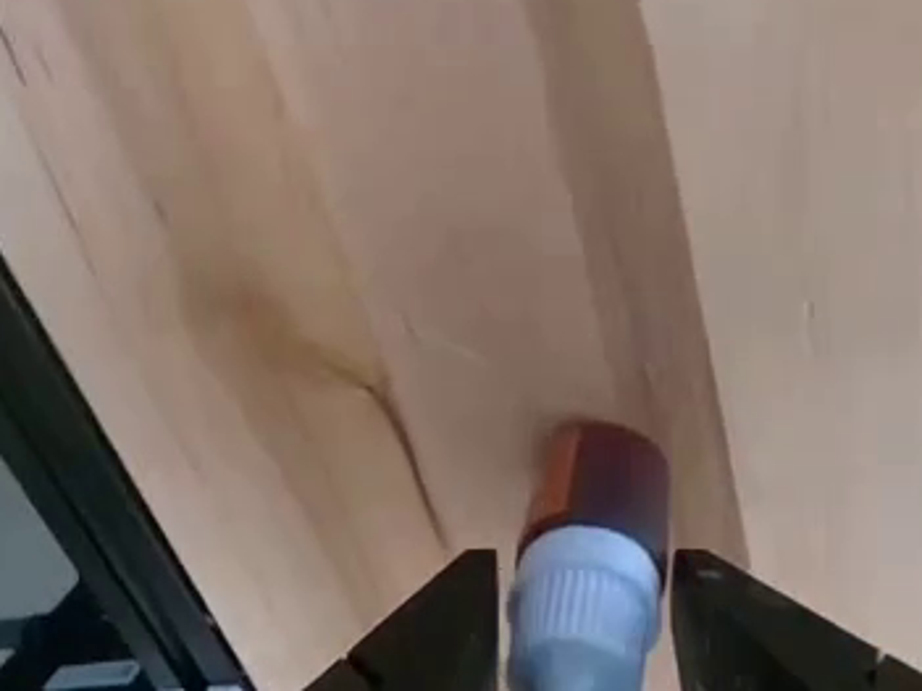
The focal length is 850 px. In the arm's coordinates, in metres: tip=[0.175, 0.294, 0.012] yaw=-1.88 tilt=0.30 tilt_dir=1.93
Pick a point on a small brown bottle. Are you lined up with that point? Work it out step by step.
Small brown bottle: at (592, 553)
Where the gripper would land: (590, 577)
Error right in the picture ≈ 0.001 m
Error up in the picture ≈ 0.011 m
Picture right, in the arm's axes = (cos(yaw), sin(yaw)) = (cos(-1.88), sin(-1.88)) = (-0.304, -0.953)
Picture up, in the arm's axes = (-sin(yaw), cos(yaw)) = (0.953, -0.304)
Move = error right × picture right + error up × picture up = 0.001 × (-0.304, -0.953) + 0.011 × (0.953, -0.304) = (0.010, -0.004) m
New position = tip + move = (0.175, 0.294) + (0.010, -0.004) = (0.185, 0.290) m
Length of the move = √(0.010² + (-0.004)²) = 0.011 m
Lined up (within 0.02 m)? 0.011 < 0.02, so yes
